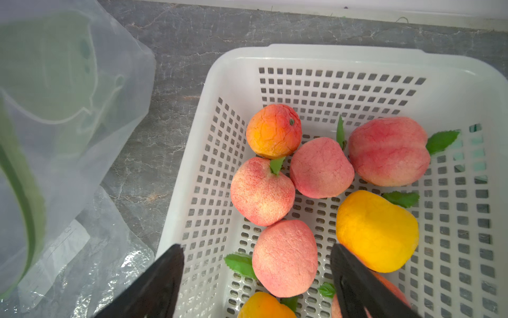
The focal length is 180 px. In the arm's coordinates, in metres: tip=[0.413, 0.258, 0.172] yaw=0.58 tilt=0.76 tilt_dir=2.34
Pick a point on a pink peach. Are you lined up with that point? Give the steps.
Pink peach: pixel (284, 259)
Spot straight below the gripper: (271, 234)
Error right in the image ≈ 0.012 m
Error up in the image ≈ -0.018 m
Image right, in the arm's axes = (cos(yaw), sin(yaw)) = (cos(0.58), sin(0.58)) = (0.836, 0.548)
Image up, in the arm's axes = (-sin(yaw), cos(yaw)) = (-0.548, 0.836)
Move = error right · image right + error up · image up = 0.012 · (0.836, 0.548) + (-0.018) · (-0.548, 0.836) = (0.020, -0.008) m
New position = tip + move = (0.413, 0.258) + (0.020, -0.008) = (0.433, 0.250) m
Distance to move = √(0.020² + (-0.008)²) = 0.022 m
Lined up (within 0.02 m)? 0.022 ≥ 0.02, so no
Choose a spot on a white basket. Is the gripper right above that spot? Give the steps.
White basket: pixel (302, 55)
Spot straight below the gripper: (271, 234)
Error right in the image ≈ 0.038 m
Error up in the image ≈ 0.163 m
Image right, in the arm's axes = (cos(yaw), sin(yaw)) = (cos(0.58), sin(0.58)) = (0.836, 0.548)
Image up, in the arm's axes = (-sin(yaw), cos(yaw)) = (-0.548, 0.836)
Move = error right · image right + error up · image up = 0.038 · (0.836, 0.548) + 0.163 · (-0.548, 0.836) = (-0.058, 0.157) m
New position = tip + move = (0.413, 0.258) + (-0.058, 0.157) = (0.355, 0.415) m
Distance to move = √((-0.058)² + 0.157²) = 0.167 m
Lined up (within 0.02 m)? 0.167 ≥ 0.02, so no
